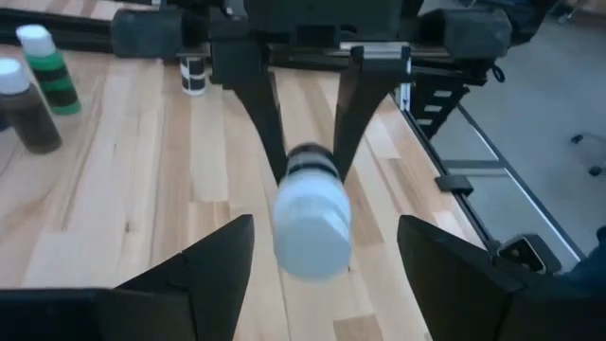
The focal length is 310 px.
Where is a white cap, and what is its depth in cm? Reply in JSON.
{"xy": [34, 37], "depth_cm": 31.9}
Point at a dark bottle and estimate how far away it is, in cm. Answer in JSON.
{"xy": [24, 110], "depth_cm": 30.0}
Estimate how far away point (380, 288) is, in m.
0.326
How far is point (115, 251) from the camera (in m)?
0.290
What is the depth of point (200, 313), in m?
0.060
